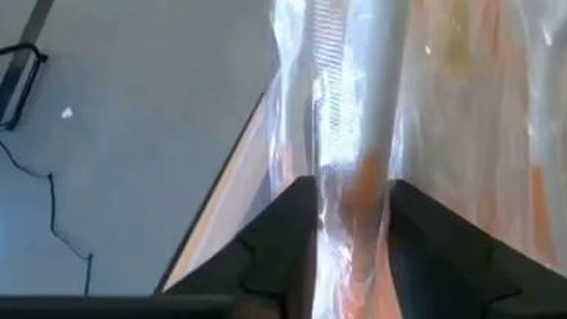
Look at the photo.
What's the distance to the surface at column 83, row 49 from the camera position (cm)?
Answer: 144.3 cm
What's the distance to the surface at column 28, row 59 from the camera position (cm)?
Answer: 151.0 cm
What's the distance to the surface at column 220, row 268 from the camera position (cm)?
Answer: 6.7 cm
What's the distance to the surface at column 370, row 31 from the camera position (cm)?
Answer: 9.1 cm
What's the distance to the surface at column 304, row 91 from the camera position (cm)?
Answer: 10.4 cm
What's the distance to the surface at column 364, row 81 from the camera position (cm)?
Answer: 9.4 cm
